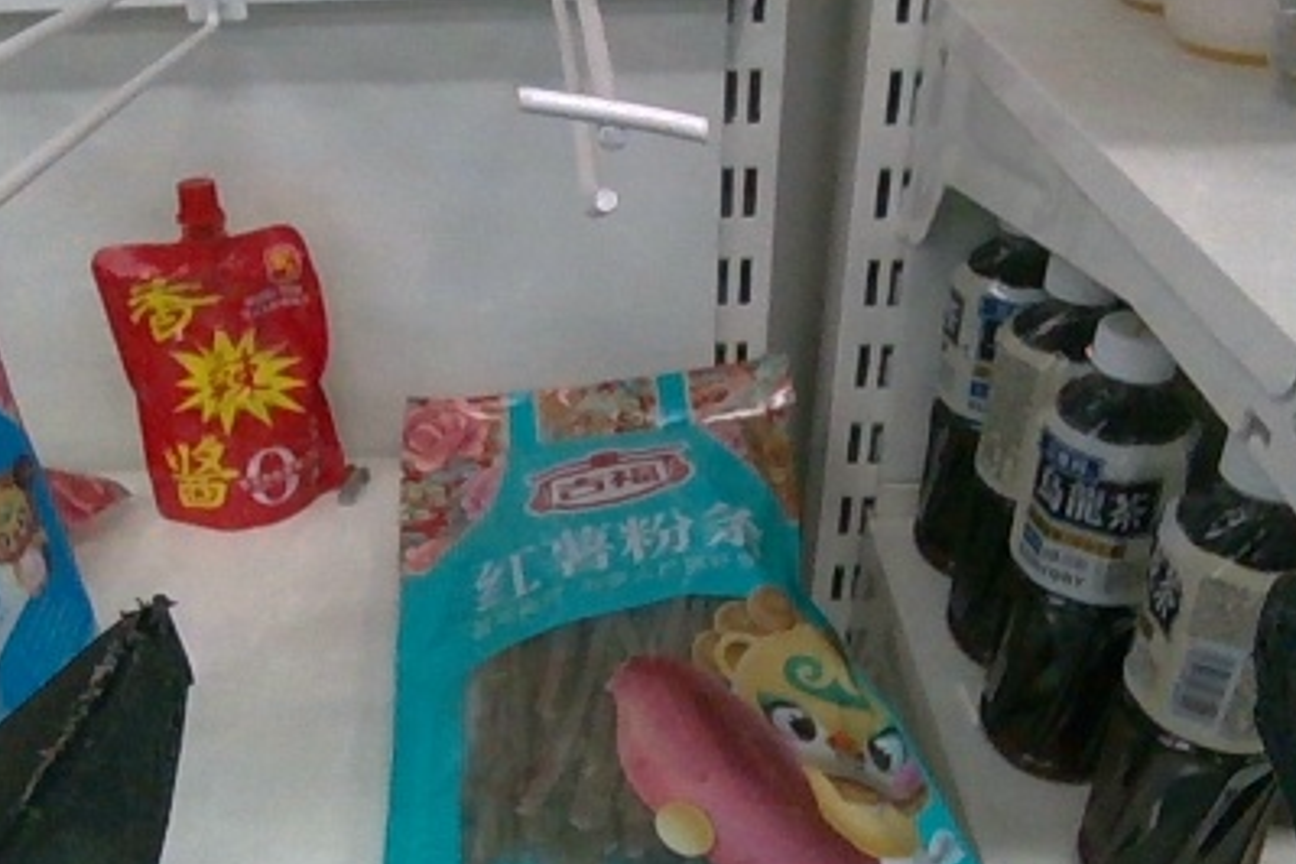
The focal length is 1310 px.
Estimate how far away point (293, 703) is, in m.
0.538
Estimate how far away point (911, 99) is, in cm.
61.8
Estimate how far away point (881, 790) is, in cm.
45.4
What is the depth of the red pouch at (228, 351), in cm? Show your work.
Actual span ≈ 9.4 cm
Edges: (129, 378), (326, 325)
Apparent span = sqrt((326 - 129)^2 + (378 - 325)^2) = 204 px
Depth = focal length * actual span / apparent span = 1310 * 9.4 / 204 = 60.4 cm
